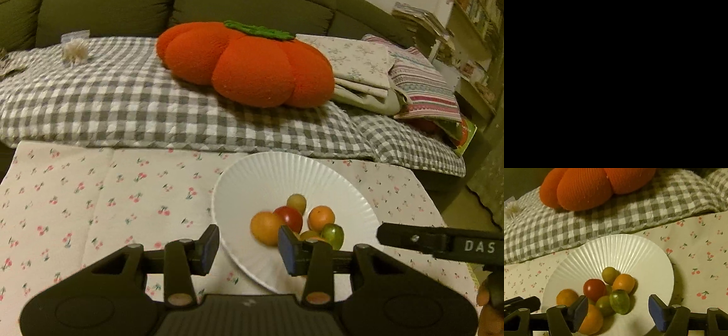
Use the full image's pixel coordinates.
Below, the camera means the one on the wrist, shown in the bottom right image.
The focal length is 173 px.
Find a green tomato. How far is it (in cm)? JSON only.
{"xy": [619, 301], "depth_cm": 22.3}
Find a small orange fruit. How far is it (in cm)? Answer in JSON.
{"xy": [624, 282], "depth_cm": 24.9}
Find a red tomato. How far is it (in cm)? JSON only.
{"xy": [594, 287], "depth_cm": 25.9}
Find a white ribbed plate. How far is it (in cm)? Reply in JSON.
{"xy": [618, 248], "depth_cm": 30.8}
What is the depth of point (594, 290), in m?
0.258
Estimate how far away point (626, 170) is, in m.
0.321
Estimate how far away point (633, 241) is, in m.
0.296
